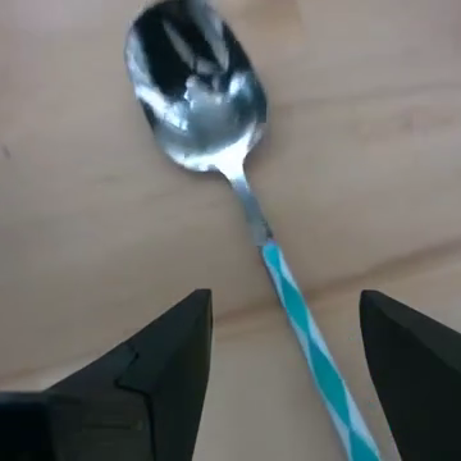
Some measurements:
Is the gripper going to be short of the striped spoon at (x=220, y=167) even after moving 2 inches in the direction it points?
Nope.
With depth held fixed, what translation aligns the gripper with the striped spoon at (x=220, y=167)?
Left: 0.7 inches / up: 1.2 inches.
